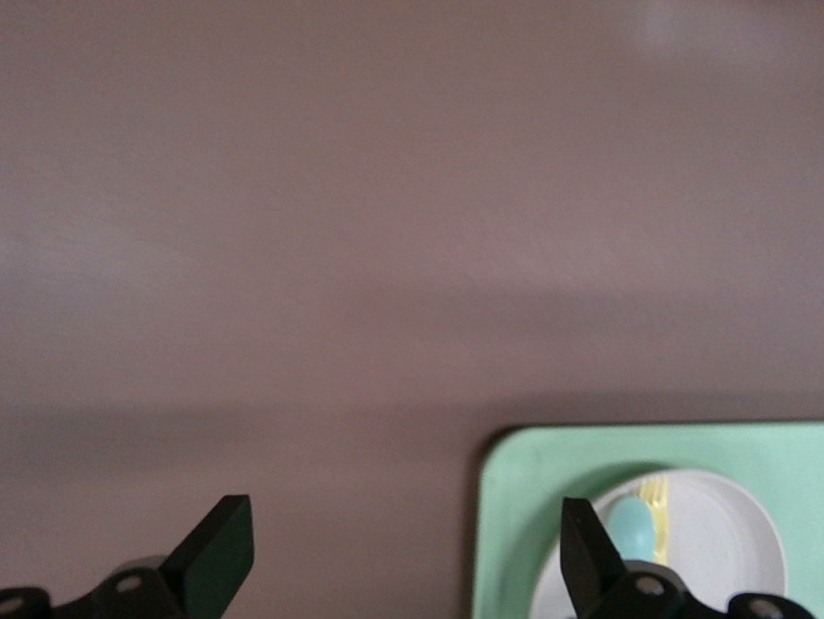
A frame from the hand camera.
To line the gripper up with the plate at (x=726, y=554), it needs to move 21.7 cm to the right.
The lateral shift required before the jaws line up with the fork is 15.6 cm to the right.
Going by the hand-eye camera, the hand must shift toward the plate down.
